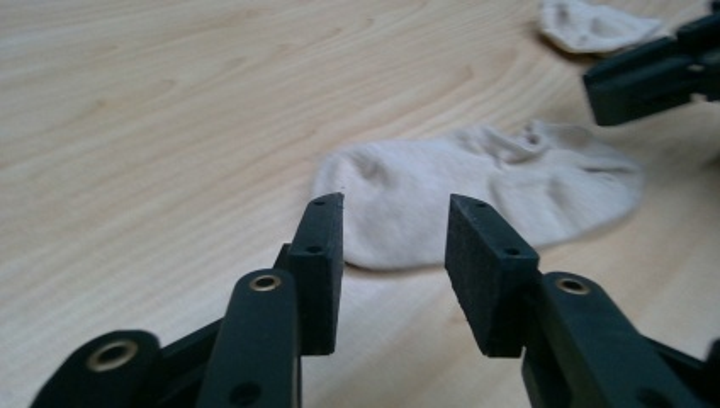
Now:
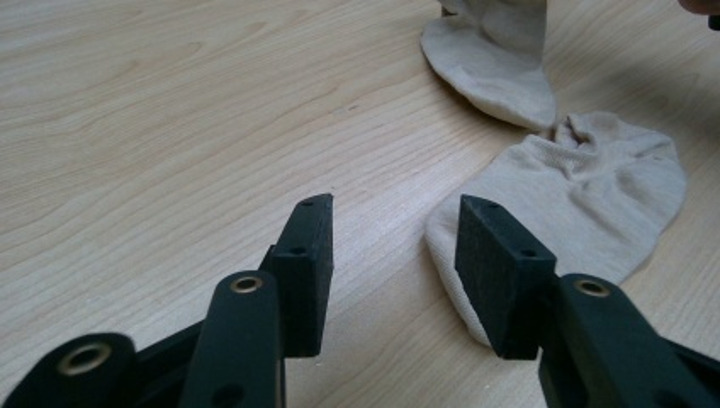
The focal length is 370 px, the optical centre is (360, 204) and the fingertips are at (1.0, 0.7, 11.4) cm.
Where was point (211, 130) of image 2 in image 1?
[173, 179]
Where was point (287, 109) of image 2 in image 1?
[260, 155]
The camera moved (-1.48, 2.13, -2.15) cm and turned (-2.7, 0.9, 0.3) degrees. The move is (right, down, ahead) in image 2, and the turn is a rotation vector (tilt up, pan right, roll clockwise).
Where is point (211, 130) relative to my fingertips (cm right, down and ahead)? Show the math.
Match in image 1: (173, 179)
Lens distortion: small
With the camera's turn undone = (173, 179) rotated by (2.7, -0.9, -0.3) degrees = (165, 162)
Shift in x = 165 - 211 = -46 px
Pixels from centre = 165 - 360 = -195 px
Depth = (focal length * move right - pixels from centre * move ahead) / shift = (370 * (-1.48) - (-195) * (-2.15)) / (-46) = (-547.6 - 419.25) / (-46) = -966.85 / (-46) = 21.0 cm
Right of the camera = (x - centre x) * depth / focal length = (211 - 360) * 21.0 / 370 = -8.5 cm
Down from the camera = (y - centre y) * depth / focal length = (130 - 204) * 21.0 / 370 = -4.2 cm
From the fingertips = (right, down, depth) - fingertips = (-8.5, -4.2, 21.0) - (1.0, 0.7, 11.4) = (-9.5, -4.9, 9.6) cm
Would closing now pinch that exact spot? no
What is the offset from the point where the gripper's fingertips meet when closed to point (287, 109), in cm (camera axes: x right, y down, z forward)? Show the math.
Match in image 1: (260, 155)
Lens distortion: small
With the camera's turn undone = (260, 155) rotated by (2.7, -0.9, -0.3) degrees = (253, 137)
Shift in x = 253 - 287 = -34 px
Pixels from centre = 253 - 360 = -107 px
Depth = (focal length * move right - pixels from centre * move ahead) / shift = (370 * (-1.48) - (-107) * (-2.15)) / (-34) = (-547.6 - 230.05) / (-34) = -777.65 / (-34) = 22.9 cm
Right of the camera = (x - centre x) * depth / focal length = (287 - 360) * 22.9 / 370 = -4.5 cm
Down from the camera = (y - centre y) * depth / focal length = (109 - 204) * 22.9 / 370 = -5.9 cm
From the fingertips = (right, down, depth) - fingertips = (-4.5, -5.9, 22.9) - (1.0, 0.7, 11.4) = (-5.5, -6.6, 11.5) cm
Would closing now pinch that exact spot? no
